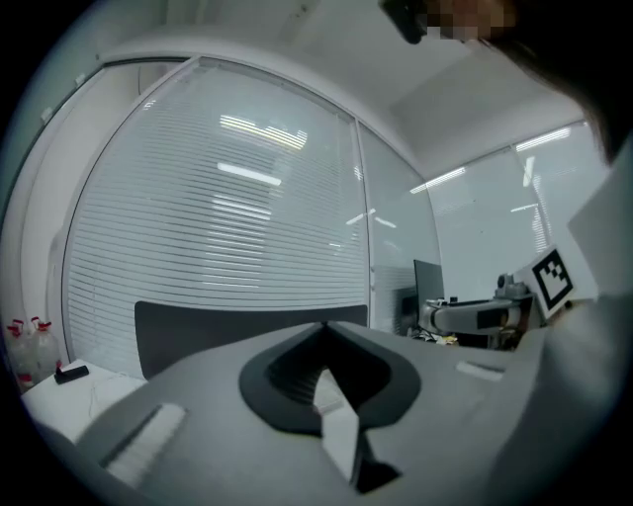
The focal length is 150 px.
Input: depth of the point at x=280, y=316
Output: 410 mm
Input: camera to the point at x=271, y=166 distance pls
Output: 513 mm
Input: How much distance lies between the point at x=293, y=311 and the point at x=271, y=166, point to point?
Output: 530 mm
Input: How much distance separates the camera from the point at x=293, y=311?
Output: 433 mm
Input: Which sits closer to the camera, the point at x=179, y=242 or the point at x=418, y=240, in this frame?
Output: the point at x=179, y=242
Input: Estimate depth: the point at x=312, y=137.
Output: 660 mm
Input: distance camera the point at x=426, y=295
Output: 696 mm
